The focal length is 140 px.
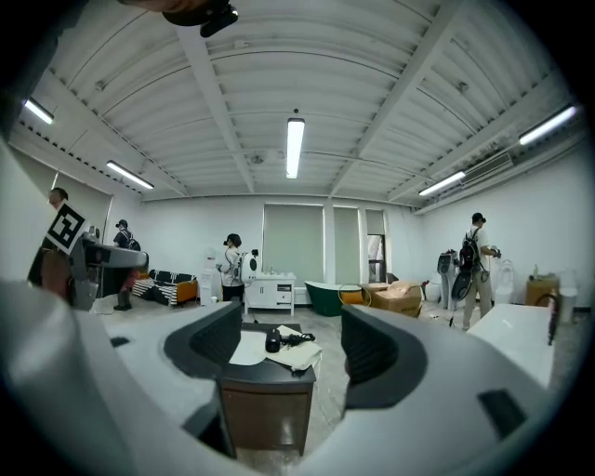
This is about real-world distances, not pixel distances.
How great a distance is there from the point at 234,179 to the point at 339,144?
2.305m

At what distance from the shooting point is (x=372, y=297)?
8.355 ft

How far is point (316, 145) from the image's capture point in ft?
6.455

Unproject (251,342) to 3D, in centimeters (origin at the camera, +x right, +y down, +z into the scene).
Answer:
(-19.4, 54.2, 61.0)

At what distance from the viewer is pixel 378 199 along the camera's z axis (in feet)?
11.067

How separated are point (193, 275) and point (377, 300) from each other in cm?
420.6

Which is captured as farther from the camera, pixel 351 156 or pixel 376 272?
pixel 376 272

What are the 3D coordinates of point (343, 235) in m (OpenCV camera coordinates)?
(1.423, -0.045, 3.537)

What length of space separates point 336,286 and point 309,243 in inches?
48.77

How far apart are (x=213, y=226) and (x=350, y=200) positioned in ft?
12.257

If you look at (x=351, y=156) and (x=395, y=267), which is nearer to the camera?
(x=351, y=156)

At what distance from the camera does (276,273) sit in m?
3.209

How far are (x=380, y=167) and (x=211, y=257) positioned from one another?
410.5cm

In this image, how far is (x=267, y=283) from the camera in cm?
269.5

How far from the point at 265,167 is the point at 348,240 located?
266.1 centimetres

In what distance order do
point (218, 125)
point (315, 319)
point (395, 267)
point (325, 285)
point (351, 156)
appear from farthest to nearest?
point (395, 267)
point (325, 285)
point (315, 319)
point (351, 156)
point (218, 125)

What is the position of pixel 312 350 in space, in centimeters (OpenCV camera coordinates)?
(10.7, 51.0, 53.0)

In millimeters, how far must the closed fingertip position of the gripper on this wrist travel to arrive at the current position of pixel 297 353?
609

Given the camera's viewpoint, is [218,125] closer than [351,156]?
Yes

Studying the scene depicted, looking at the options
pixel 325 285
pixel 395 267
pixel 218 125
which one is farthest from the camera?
pixel 395 267

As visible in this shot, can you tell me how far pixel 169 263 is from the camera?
3.079 metres

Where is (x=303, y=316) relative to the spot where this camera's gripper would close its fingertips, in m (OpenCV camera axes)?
(0.294, 1.542, 2.488)

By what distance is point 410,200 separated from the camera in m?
3.434

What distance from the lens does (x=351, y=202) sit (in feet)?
11.927

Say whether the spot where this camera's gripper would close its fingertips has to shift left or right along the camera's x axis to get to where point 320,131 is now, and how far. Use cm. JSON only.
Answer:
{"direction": "right", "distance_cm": 44.6}

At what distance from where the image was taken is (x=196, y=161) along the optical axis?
216.9 cm

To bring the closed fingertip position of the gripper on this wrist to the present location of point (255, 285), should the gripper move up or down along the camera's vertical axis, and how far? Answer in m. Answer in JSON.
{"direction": "down", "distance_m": 0.914}
